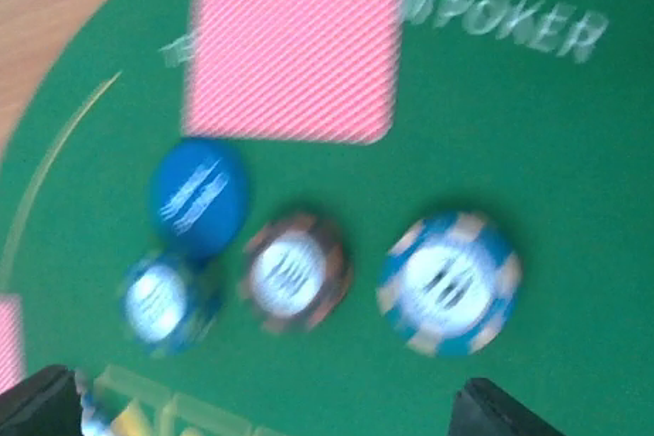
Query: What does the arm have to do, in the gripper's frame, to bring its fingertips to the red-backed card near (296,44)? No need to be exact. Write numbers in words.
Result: Right: zero inches, up: one inch, forward: six inches.
